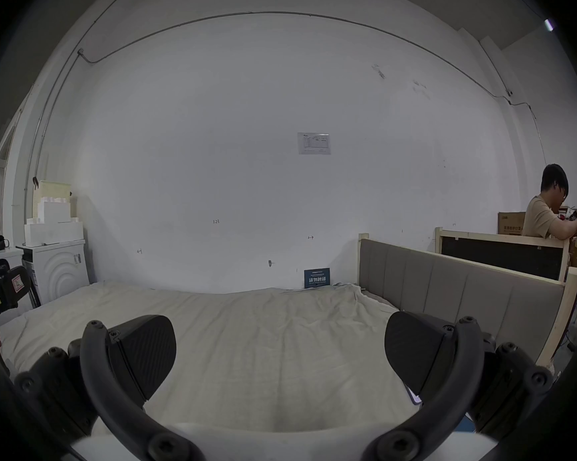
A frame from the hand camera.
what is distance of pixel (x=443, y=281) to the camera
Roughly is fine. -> About 0.47 m
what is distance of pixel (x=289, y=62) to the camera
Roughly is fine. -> About 1.13 m
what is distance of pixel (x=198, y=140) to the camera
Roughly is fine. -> About 1.10 m
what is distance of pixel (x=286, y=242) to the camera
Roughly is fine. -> About 1.21 m
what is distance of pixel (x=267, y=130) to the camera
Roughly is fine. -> About 1.15 m
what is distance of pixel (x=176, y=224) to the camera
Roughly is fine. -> About 1.13 m
